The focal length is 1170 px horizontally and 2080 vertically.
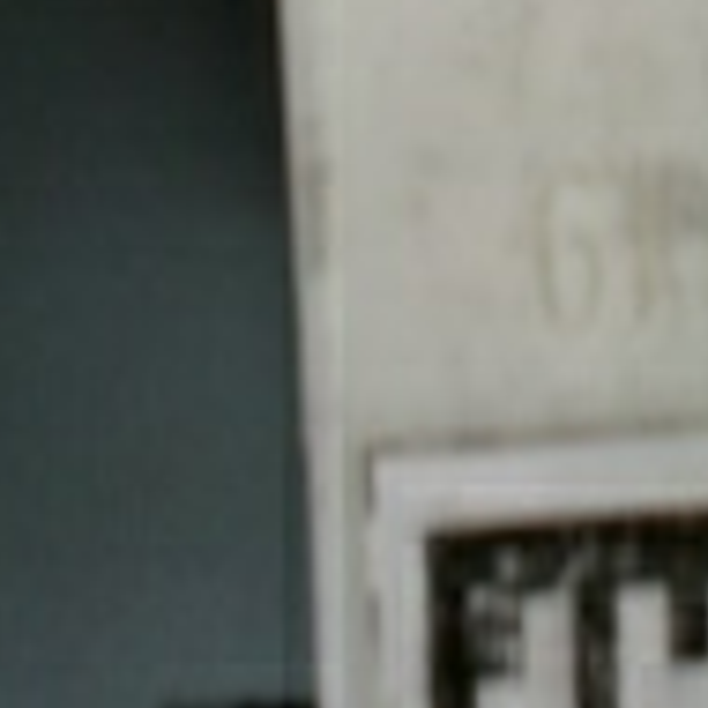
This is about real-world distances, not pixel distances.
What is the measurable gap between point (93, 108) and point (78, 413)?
0.017m

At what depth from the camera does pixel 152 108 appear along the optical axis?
0.112 meters

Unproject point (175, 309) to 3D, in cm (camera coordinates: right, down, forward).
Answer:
(-1.7, -0.3, 11.7)

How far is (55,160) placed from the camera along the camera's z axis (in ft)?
0.372

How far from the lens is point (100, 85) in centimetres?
11.2

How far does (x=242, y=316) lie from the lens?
117mm

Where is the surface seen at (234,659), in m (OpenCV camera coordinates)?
(-0.012, 0.017, 0.125)

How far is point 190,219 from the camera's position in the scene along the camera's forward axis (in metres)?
0.115

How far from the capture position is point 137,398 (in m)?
0.119

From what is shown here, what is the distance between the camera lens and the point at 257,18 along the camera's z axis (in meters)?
0.110

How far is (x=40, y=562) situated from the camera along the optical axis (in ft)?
0.401

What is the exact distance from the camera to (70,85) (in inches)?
4.41

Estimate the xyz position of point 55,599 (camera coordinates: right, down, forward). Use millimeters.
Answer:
(-29, 13, 123)
